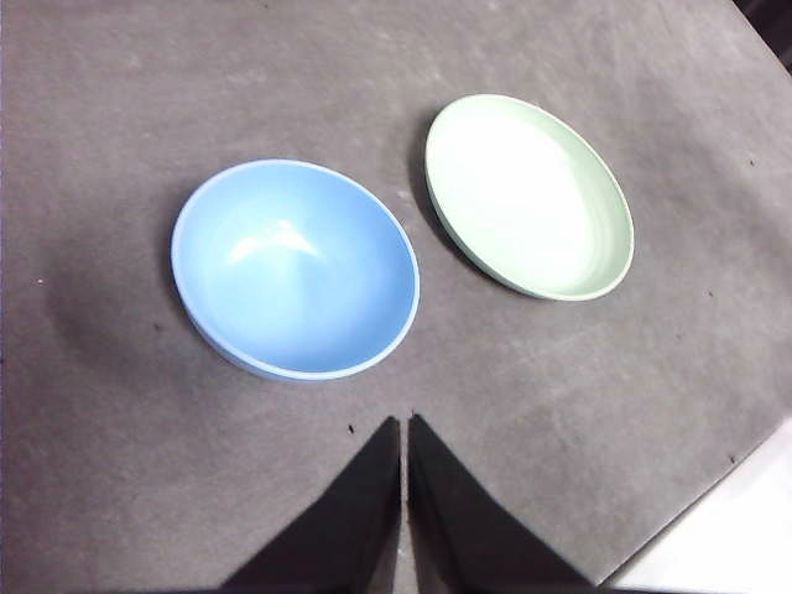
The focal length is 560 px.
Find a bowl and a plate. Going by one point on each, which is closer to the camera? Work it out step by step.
Bowl: at (295, 266), depth ≈ 35.9 cm
Plate: at (527, 194), depth ≈ 49.3 cm
Comparison: 35.9 < 49.3
Closer: bowl
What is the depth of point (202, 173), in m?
0.371
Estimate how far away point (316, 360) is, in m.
0.324
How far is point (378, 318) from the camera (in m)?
0.342
